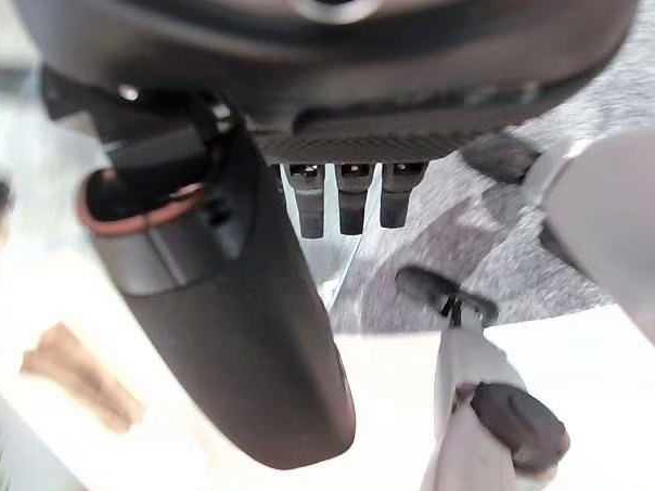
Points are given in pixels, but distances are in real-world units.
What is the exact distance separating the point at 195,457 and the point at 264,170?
56.6 cm

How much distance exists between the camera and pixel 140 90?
5.3 cm

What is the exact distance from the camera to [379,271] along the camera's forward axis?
2.250 feet

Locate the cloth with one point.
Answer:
[82, 378]

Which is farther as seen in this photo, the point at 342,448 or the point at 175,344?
the point at 342,448

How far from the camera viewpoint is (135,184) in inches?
2.27

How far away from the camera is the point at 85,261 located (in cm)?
44.3

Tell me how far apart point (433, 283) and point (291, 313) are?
0.596m

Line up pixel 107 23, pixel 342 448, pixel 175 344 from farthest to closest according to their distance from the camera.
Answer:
1. pixel 342 448
2. pixel 175 344
3. pixel 107 23

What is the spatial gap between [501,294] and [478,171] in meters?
0.237

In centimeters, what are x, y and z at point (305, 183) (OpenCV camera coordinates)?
(-1.0, -2.6, 13.9)

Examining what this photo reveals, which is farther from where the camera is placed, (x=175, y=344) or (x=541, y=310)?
(x=541, y=310)

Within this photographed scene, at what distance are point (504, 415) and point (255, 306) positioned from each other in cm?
30.3

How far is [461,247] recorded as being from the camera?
0.622 meters

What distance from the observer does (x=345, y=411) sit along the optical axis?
9.9 centimetres

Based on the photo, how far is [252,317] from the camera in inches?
2.60

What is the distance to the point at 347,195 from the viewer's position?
164 millimetres

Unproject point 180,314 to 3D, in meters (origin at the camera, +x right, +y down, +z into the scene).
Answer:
(-0.029, 0.013, 0.063)
